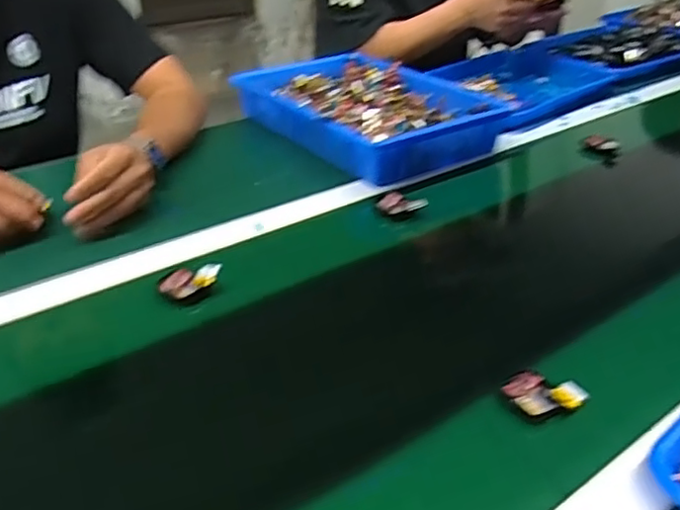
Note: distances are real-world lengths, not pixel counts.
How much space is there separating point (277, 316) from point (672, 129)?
153.6cm

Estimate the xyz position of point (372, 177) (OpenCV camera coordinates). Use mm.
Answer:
(39, -94, 764)

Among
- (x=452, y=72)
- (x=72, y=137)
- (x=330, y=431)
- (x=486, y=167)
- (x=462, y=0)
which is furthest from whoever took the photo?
(x=452, y=72)

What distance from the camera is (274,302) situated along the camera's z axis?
674mm

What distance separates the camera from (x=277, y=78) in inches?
39.26

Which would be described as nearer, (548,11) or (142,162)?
(142,162)

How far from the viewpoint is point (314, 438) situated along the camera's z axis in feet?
2.140

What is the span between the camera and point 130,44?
0.950 m

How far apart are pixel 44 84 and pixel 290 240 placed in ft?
1.543

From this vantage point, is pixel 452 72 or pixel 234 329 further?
pixel 452 72

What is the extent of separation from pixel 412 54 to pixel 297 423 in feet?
2.453

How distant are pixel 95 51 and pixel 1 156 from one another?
0.203 meters

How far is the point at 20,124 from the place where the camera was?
0.878 m

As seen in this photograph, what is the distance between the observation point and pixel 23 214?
63.4 cm

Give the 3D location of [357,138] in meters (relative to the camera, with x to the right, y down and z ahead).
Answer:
(0.021, -0.139, 0.752)

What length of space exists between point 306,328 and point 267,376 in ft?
0.214

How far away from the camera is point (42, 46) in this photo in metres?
0.874

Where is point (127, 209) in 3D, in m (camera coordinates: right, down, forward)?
(-0.226, -0.049, 0.668)

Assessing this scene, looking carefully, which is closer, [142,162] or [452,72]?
[142,162]

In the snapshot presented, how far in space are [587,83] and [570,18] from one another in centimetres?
124.3

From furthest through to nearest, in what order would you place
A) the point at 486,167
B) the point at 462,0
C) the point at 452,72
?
the point at 452,72 > the point at 462,0 > the point at 486,167

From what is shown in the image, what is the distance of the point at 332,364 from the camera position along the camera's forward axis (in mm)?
666

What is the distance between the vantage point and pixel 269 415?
66.0cm
